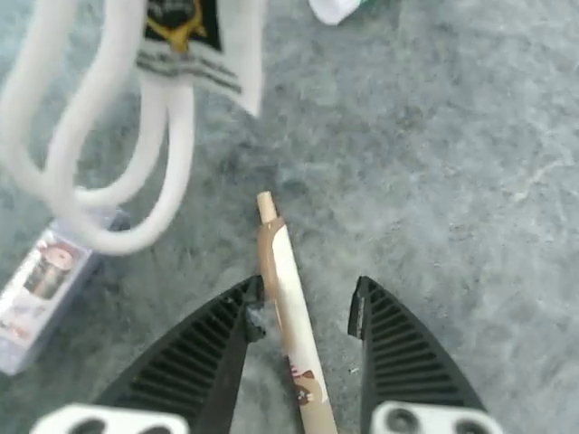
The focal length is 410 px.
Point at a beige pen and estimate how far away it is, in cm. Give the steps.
Location: (283, 271)
Opposite edges: (278, 318), (307, 311)
Apparent span = √((307 - 278)² + (318 - 311)²) = 30 px
Actual span ≈ 1.1 cm
Distance from the camera = focal length × actual span / apparent span = 410 × 1.1 / 30 = 15.0 cm
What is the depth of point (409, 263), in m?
0.167
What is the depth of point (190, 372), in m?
0.090
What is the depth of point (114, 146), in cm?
15.5
